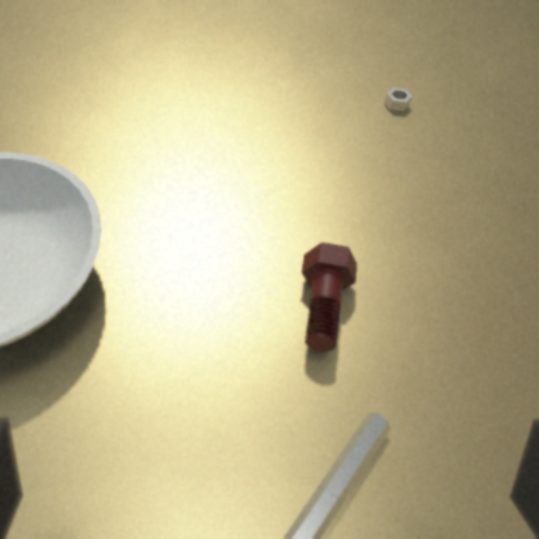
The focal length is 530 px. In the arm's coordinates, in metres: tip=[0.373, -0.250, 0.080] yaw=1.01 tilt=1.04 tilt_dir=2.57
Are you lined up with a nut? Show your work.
Nut: pixel (397, 98)
Spot straight below the gripper: (243, 530)
Error right in the image ≈ 0.075 m
Error up in the image ≈ 0.171 m
Image right, in the arm's axes = (cos(yaw), sin(yaw)) = (cos(1.01), sin(1.01)) = (0.532, 0.847)
Image up, in the arm's axes = (-sin(yaw), cos(yaw)) = (-0.847, 0.532)
Move = error right * image right + error up * image up = 0.075 * (0.532, 0.847) + 0.171 * (-0.847, 0.532) = (-0.105, 0.154) m
Target = tip + move = (0.373, -0.250) + (-0.105, 0.154) = (0.268, -0.096) m
Distance to move = sqrt((-0.105)^2 + 0.154^2) = 0.186 m
Lined up (within 0.02 m)? 0.186 >= 0.02, so no
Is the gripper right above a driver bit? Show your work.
Driver bit: pixel (340, 479)
Spot straight below the gripper: (243, 530)
Error right in the image ≈ 0.025 m
Error up in the image ≈ 0.011 m
Image right, in the arm's axes = (cos(yaw), sin(yaw)) = (cos(1.01), sin(1.01)) = (0.532, 0.847)
Image up, in the arm's axes = (-sin(yaw), cos(yaw)) = (-0.847, 0.532)
Move = error right * image right + error up * image up = 0.025 * (0.532, 0.847) + 0.011 * (-0.847, 0.532) = (0.004, 0.027) m
Target = tip + move = (0.373, -0.250) + (0.004, 0.027) = (0.377, -0.223) m
Distance to move = sqrt(0.004^2 + 0.027^2) = 0.027 m
Lined up (within 0.02 m)? 0.027 >= 0.02, so no
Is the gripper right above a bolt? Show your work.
Bolt: pixel (326, 295)
Spot straight below the gripper: (243, 530)
Error right in the image ≈ 0.028 m
Error up in the image ≈ 0.065 m
Image right, in the arm's axes = (cos(yaw), sin(yaw)) = (cos(1.01), sin(1.01)) = (0.532, 0.847)
Image up, in the arm's axes = (-sin(yaw), cos(yaw)) = (-0.847, 0.532)
Move = error right * image right + error up * image up = 0.028 * (0.532, 0.847) + 0.065 * (-0.847, 0.532) = (-0.040, 0.058) m
Target = tip + move = (0.373, -0.250) + (-0.040, 0.058) = (0.333, -0.192) m
Distance to move = sqrt((-0.040)^2 + 0.058^2) = 0.070 m
Lined up (within 0.02 m)? 0.070 >= 0.02, so no
